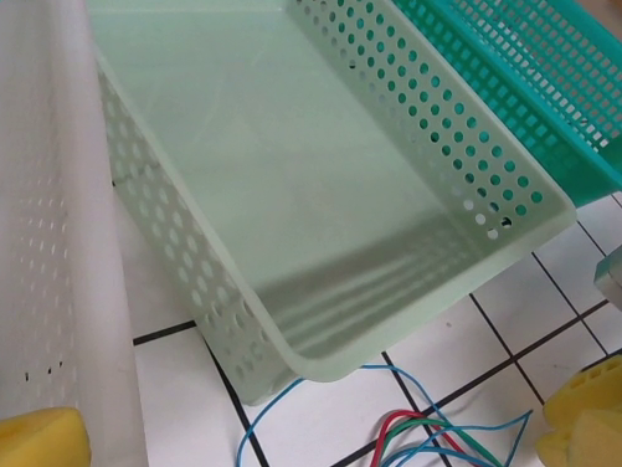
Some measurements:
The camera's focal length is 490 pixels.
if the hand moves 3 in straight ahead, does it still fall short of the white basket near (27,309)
yes
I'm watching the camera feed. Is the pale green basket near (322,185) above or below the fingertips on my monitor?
above
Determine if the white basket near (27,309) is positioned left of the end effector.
yes
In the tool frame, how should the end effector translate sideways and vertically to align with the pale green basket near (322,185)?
0.3 cm to the left, 4.4 cm down
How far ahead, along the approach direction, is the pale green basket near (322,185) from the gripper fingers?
27.8 cm
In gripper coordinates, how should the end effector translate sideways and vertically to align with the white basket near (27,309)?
11.9 cm to the left, 3.4 cm down
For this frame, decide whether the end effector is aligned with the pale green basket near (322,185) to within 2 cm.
no
